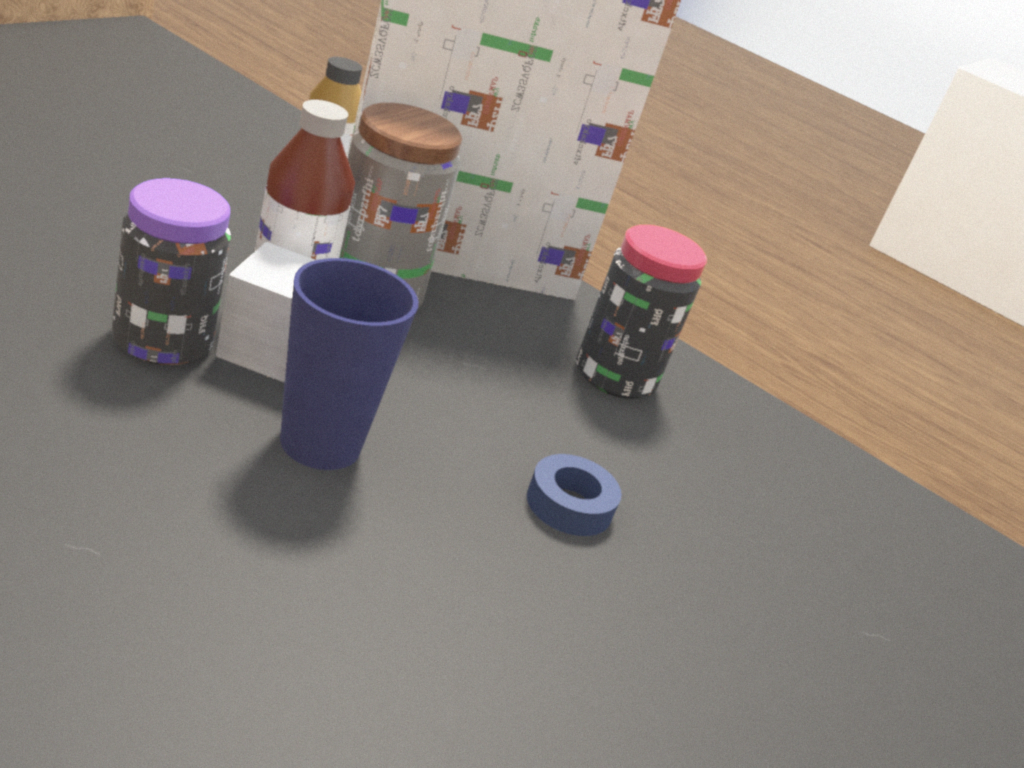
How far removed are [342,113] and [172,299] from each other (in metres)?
0.169

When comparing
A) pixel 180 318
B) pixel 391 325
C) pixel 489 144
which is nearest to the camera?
pixel 391 325

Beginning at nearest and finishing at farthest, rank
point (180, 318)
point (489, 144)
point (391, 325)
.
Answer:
1. point (391, 325)
2. point (180, 318)
3. point (489, 144)

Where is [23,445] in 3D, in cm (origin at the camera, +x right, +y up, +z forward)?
(-27.6, -3.5, 64.1)

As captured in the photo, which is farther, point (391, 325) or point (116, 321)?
point (116, 321)

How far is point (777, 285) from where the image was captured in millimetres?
3169

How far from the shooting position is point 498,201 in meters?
0.913

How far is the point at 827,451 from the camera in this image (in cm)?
88.2

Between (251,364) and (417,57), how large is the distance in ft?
0.868

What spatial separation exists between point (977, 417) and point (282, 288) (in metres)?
2.485

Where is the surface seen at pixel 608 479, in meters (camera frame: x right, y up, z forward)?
(0.063, -0.062, 0.737)

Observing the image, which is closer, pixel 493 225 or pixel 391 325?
pixel 391 325

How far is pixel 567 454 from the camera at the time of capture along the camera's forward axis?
0.748 metres

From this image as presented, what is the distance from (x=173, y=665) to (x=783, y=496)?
44.9 centimetres

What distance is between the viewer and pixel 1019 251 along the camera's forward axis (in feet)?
11.032

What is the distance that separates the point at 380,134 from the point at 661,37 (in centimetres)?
23.0

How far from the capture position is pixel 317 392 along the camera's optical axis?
65.9 cm

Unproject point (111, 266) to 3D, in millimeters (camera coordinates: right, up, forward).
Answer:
(-288, 85, 817)

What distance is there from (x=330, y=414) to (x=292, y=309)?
6.6cm

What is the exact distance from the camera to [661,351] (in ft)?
2.753

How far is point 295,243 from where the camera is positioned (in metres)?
0.774

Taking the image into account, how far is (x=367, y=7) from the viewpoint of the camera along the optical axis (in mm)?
4243
